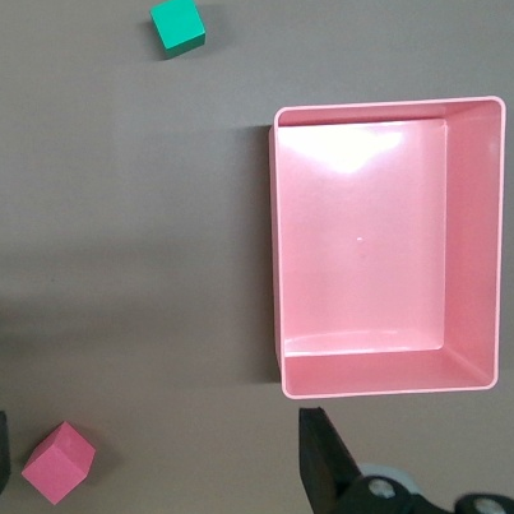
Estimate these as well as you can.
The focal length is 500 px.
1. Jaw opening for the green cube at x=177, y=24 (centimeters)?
A grasp on the green cube at x=177, y=24 requires a jaw opening of about 5.5 cm.
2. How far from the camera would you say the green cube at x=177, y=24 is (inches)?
The green cube at x=177, y=24 has a depth from the camera of 22.2 in.
